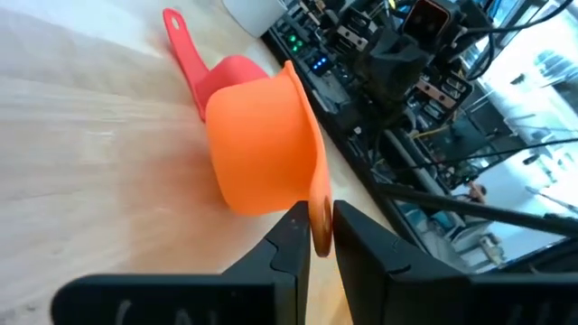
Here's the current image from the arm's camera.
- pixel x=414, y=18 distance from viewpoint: 34 centimeters
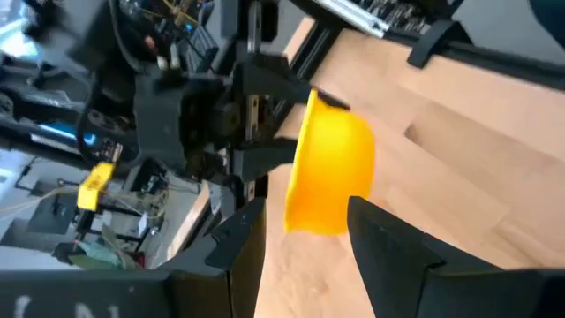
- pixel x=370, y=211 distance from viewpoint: 9 centimeters
